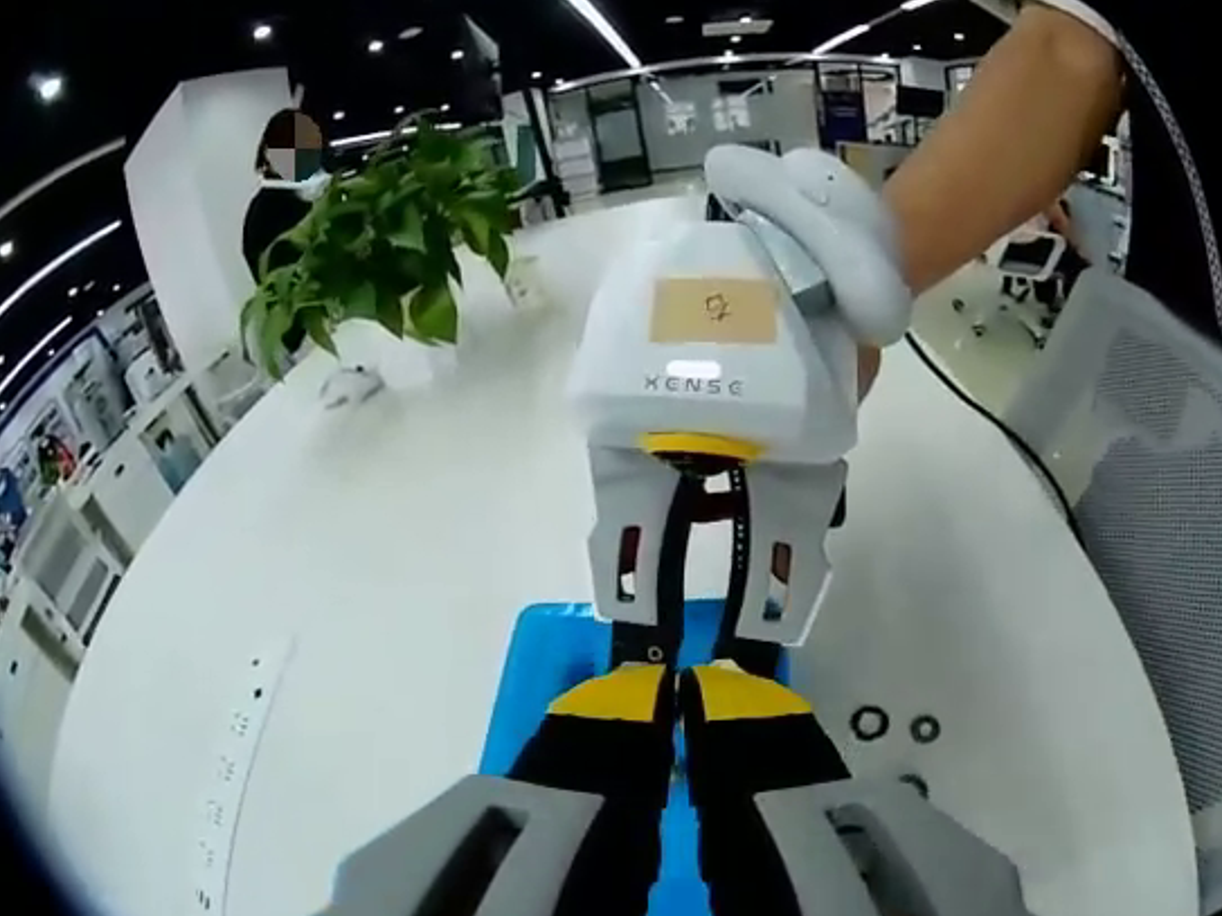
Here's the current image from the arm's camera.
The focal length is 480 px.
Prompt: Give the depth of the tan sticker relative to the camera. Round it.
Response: 10 centimetres

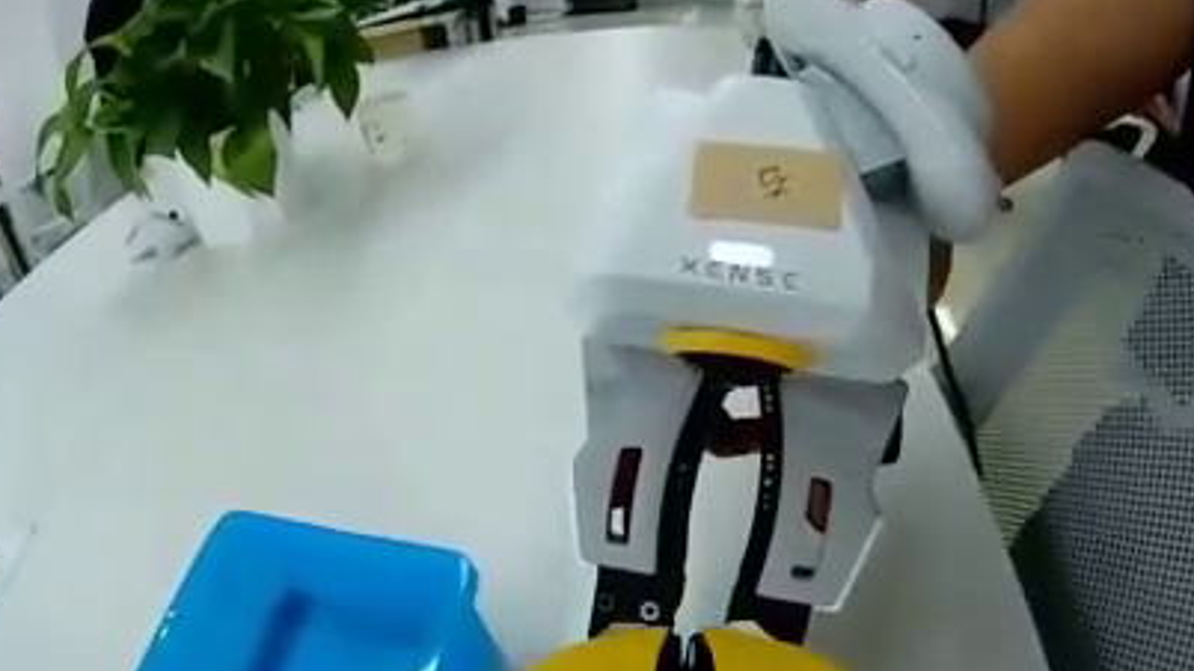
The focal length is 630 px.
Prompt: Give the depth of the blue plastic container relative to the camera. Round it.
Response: 20 centimetres

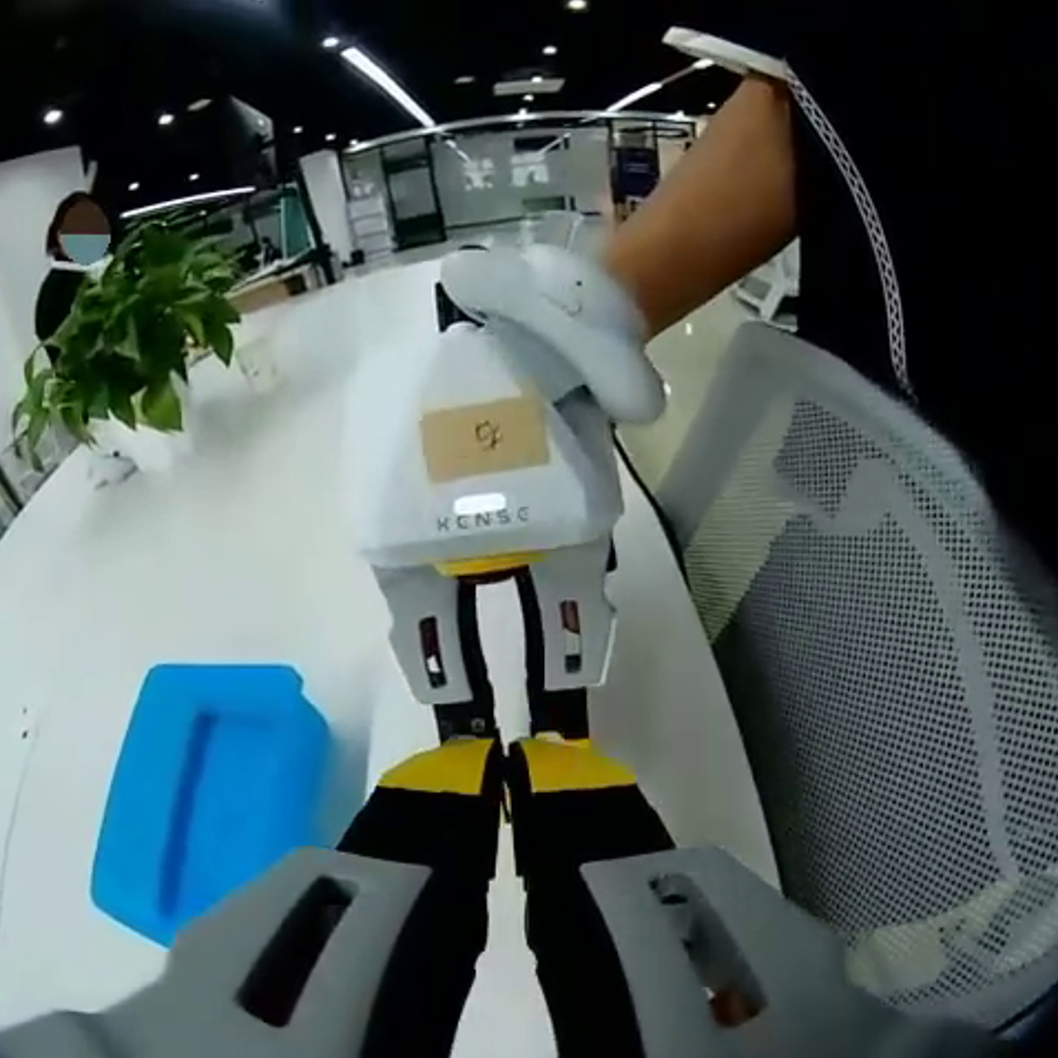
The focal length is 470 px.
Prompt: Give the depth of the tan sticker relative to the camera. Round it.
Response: 10 centimetres

